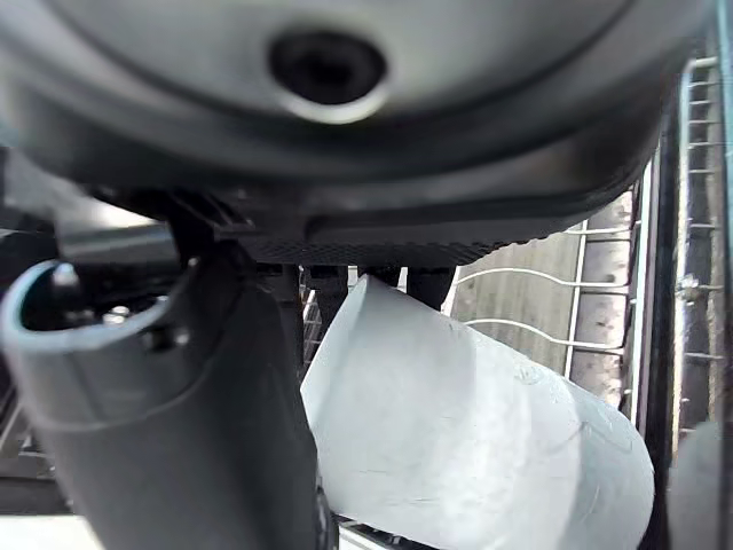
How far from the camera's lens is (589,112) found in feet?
0.164

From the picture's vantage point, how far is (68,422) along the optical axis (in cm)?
4.8

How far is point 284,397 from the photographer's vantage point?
2.76 inches

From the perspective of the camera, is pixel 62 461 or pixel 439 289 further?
pixel 439 289

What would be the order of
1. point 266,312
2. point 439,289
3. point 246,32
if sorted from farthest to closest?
point 439,289, point 266,312, point 246,32

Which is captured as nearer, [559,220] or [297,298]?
[559,220]

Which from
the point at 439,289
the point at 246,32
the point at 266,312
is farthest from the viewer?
the point at 439,289

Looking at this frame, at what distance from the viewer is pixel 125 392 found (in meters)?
0.048

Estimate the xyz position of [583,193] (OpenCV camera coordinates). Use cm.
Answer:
(3.8, -1.7, 6.0)

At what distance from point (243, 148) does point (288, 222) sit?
0.018 metres

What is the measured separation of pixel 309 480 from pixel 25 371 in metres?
0.057

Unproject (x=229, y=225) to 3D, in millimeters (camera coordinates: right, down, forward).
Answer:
(-25, -12, 65)

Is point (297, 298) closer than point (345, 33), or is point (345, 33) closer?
point (345, 33)

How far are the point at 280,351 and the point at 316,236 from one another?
0.081ft

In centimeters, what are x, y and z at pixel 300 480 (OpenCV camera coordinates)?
(-1.4, 4.2, 7.5)

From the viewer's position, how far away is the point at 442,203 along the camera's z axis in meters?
0.061

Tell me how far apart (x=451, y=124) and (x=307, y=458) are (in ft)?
0.238

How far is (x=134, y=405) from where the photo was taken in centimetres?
4.9

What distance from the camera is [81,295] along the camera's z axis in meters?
0.052

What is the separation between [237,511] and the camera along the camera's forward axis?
62 millimetres

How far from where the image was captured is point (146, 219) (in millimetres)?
51
